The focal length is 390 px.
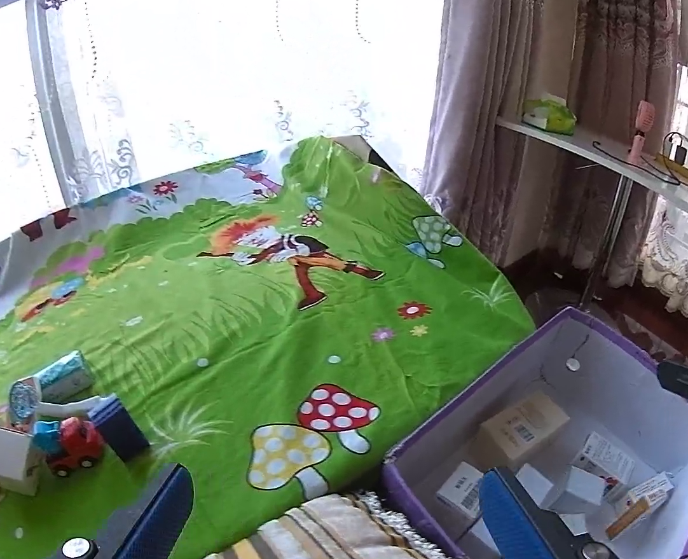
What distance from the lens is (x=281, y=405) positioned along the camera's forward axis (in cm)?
30.0

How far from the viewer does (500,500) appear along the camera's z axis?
87mm

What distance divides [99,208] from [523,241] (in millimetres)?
1498

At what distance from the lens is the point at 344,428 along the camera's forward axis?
283mm

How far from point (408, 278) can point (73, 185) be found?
64.1cm

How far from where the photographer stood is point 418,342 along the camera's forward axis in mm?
364

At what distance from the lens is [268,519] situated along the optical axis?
21.8 cm

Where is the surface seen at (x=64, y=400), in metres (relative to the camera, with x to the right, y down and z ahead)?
(-0.272, 0.103, 0.296)

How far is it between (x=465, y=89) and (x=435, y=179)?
284 mm

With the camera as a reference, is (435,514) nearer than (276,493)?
No

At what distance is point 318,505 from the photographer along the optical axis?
21.6 cm

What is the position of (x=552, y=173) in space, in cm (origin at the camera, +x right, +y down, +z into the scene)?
(85.8, -48.0, 143.6)

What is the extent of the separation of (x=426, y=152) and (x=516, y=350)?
34.35 inches

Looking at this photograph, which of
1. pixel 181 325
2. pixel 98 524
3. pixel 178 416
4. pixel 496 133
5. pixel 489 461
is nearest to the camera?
pixel 98 524

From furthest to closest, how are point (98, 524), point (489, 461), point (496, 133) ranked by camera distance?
1. point (496, 133)
2. point (489, 461)
3. point (98, 524)

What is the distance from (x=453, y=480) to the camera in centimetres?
27.4

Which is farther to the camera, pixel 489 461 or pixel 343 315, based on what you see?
pixel 343 315

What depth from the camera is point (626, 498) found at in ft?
0.93

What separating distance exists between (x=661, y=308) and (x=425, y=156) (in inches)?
50.03

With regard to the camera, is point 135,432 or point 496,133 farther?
point 496,133

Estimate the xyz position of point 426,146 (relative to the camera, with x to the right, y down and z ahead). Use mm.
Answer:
(241, -399, 1096)

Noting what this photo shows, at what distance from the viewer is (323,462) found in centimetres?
25.8

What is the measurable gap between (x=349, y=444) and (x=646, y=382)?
13.70 inches
